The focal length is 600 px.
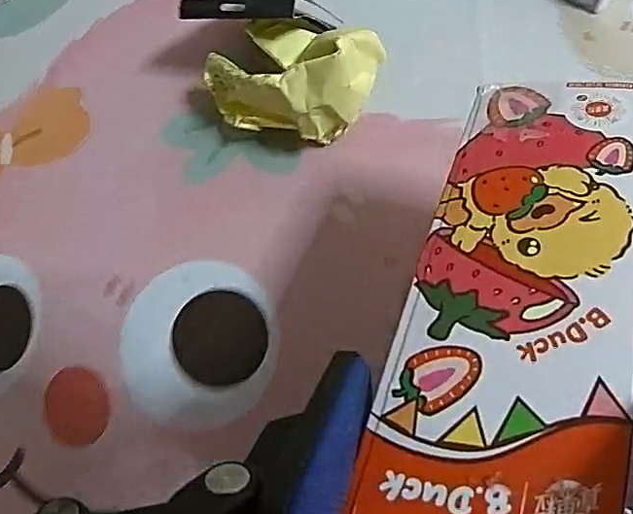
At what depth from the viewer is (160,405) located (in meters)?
0.23

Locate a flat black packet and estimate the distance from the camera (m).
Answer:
(235,6), 0.244 m

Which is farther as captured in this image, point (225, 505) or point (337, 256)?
point (337, 256)

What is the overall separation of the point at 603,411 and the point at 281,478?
0.06 m

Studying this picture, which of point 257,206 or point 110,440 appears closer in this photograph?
point 110,440

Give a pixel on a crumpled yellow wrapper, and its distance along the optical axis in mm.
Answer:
(298, 83), 231 mm

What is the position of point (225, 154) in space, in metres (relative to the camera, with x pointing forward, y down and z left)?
(0.272, -0.046, 0.043)

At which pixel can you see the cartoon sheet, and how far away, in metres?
(154, 238), 0.258 metres

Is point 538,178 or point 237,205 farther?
point 237,205

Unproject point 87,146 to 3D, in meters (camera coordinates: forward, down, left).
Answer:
(0.286, -0.052, 0.119)

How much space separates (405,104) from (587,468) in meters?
0.21

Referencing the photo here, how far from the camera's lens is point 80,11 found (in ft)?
1.10

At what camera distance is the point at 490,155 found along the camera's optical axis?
14.4 centimetres

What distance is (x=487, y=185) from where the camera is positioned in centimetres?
13.7

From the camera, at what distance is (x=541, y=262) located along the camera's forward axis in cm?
11.8

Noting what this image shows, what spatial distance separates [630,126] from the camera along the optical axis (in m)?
0.13

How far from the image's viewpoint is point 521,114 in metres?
0.15

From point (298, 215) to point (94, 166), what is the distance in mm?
110

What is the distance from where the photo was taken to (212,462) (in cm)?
21.5

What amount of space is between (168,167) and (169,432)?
119 millimetres
